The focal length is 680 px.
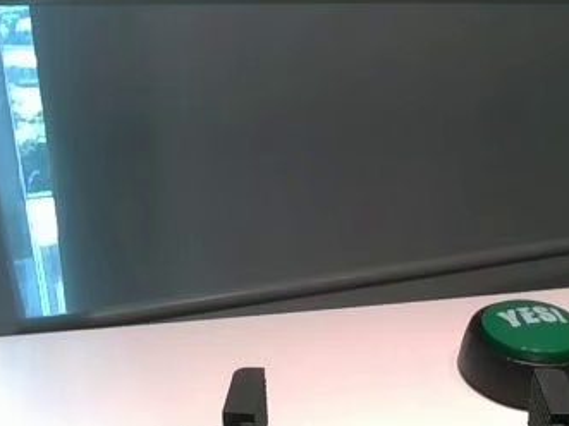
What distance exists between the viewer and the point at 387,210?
3.387 feet

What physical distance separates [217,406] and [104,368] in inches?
3.36

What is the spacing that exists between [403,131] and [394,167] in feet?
0.186

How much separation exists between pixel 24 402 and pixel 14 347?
66mm

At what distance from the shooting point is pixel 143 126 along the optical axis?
906mm

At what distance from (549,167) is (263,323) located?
0.752 meters

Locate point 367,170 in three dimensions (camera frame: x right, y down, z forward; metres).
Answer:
(0.125, -0.063, 1.002)

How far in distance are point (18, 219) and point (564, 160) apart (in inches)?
32.62

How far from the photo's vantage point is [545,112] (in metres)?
1.035

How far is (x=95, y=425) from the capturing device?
0.393m

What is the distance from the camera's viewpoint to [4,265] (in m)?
0.691

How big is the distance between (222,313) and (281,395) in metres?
0.386

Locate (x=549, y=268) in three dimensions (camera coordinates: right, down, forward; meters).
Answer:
(0.379, 0.080, 0.928)

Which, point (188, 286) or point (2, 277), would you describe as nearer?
point (2, 277)

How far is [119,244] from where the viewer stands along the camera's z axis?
0.962 meters

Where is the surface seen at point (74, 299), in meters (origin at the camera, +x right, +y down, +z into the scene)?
(-0.290, 0.121, 0.981)

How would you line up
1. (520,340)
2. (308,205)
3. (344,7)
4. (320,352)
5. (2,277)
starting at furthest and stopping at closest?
(308,205) → (344,7) → (2,277) → (320,352) → (520,340)

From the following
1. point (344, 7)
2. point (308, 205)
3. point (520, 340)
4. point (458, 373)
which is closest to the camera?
point (520, 340)

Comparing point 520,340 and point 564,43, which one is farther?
point 564,43

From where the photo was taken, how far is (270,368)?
438 mm

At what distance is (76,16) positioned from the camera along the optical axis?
2.771ft

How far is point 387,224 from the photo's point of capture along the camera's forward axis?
104.1 centimetres
